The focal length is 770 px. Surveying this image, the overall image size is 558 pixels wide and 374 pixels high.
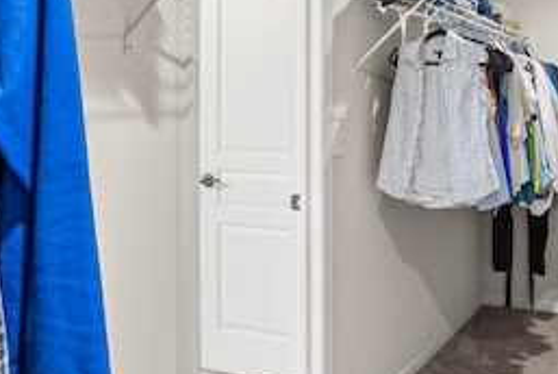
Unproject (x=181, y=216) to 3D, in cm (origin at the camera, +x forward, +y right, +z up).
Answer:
(205, -25, -7)

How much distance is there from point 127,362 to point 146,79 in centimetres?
68

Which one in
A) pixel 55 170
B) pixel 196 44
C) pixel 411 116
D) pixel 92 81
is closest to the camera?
pixel 55 170

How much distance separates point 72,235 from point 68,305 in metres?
0.08

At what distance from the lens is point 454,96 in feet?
9.86

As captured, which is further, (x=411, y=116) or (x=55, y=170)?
(x=411, y=116)

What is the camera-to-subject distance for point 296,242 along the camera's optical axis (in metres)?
2.84

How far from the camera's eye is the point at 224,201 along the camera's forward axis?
378cm

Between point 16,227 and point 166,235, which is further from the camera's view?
point 166,235

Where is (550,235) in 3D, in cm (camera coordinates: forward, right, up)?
(468, 170, -31)

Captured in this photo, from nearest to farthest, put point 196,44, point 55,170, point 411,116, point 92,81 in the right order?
point 55,170
point 92,81
point 196,44
point 411,116

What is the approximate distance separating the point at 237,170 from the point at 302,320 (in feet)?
3.50

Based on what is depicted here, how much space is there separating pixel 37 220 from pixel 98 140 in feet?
2.73

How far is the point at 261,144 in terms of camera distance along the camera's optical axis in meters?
3.62

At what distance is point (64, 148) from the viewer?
0.98 meters

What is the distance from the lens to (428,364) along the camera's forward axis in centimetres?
382

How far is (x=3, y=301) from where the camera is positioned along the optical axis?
0.96 meters

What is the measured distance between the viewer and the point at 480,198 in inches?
121

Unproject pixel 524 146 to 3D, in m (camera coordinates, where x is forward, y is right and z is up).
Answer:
(3.42, 1.13, 0.18)

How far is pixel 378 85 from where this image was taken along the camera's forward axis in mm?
3269

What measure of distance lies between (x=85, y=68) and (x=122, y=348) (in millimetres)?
666

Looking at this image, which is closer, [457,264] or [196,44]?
[196,44]

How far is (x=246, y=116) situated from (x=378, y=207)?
2.66 feet
